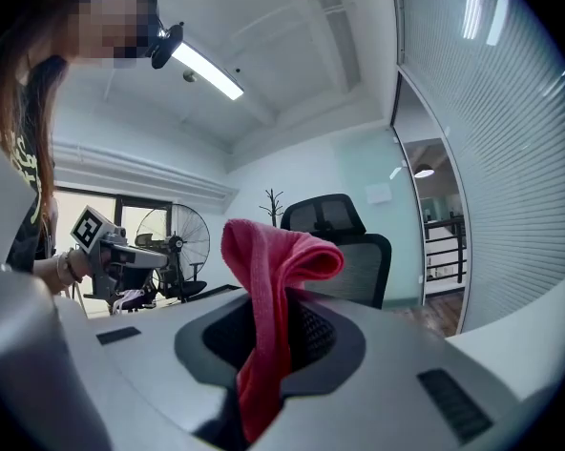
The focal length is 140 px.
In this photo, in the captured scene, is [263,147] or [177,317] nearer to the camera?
[177,317]

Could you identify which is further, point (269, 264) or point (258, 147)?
point (258, 147)

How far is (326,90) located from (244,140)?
6.280 ft

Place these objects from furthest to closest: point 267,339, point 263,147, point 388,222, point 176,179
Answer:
point 263,147 > point 176,179 > point 388,222 > point 267,339

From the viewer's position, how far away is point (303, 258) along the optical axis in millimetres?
98

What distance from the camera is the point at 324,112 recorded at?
192.7 cm

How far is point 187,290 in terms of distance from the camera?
1.50 metres

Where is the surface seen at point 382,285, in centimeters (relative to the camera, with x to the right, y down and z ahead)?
(39.5, 24.1, 48.8)

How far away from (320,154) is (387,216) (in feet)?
4.07

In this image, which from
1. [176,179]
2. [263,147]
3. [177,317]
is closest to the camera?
[177,317]

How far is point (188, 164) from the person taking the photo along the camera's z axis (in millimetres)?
2186

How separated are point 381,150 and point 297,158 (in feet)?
3.96

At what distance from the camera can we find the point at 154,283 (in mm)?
1397

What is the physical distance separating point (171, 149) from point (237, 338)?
2.95 m

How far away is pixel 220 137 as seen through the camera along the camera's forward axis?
268.9cm

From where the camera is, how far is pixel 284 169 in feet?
7.28

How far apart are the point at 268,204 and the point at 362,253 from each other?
1.94 metres

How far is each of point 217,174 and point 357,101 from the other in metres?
2.90

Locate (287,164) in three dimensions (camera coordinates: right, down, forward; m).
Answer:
(0.090, -0.985, 2.196)

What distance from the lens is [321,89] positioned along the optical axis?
1857 mm

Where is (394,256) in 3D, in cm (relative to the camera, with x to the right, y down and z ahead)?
(133.1, 37.3, 145.9)

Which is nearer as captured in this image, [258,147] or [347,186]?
[347,186]

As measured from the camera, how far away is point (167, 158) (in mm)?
1841
